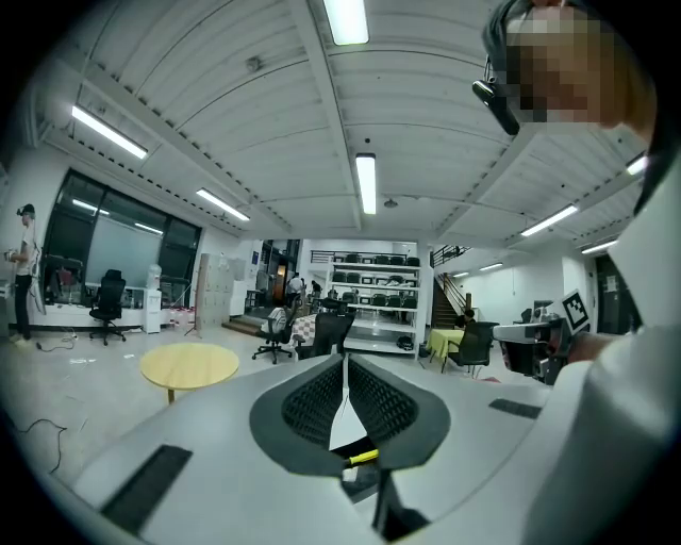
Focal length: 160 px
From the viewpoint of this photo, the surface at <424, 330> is 322.7 centimetres away.
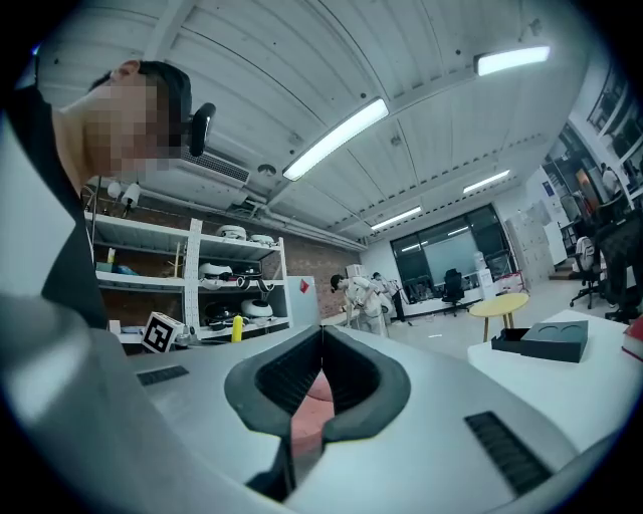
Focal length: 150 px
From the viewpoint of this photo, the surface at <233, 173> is 152.6 centimetres away.
